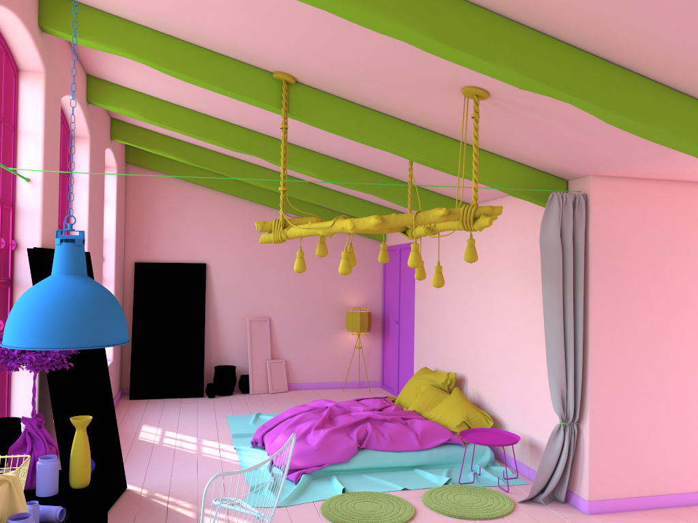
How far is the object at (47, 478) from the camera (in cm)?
327.8
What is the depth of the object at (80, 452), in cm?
338.3
